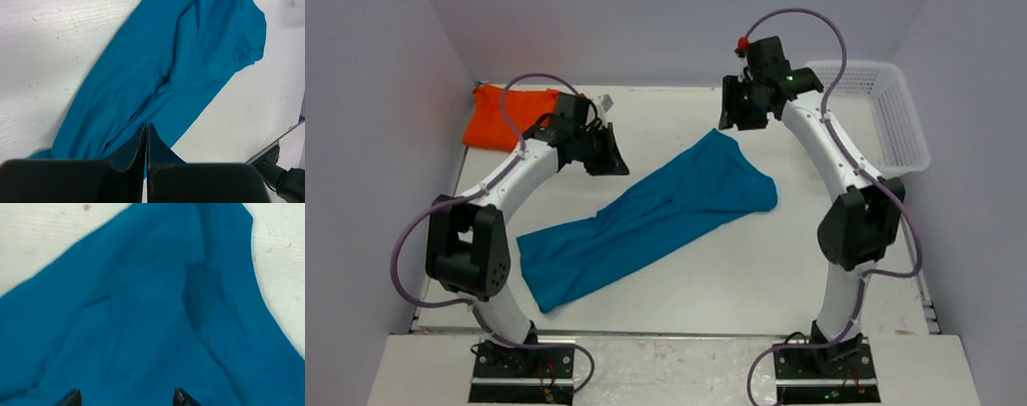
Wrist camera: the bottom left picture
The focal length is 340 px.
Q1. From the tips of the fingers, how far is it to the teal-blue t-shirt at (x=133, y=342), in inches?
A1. around 7.1 inches

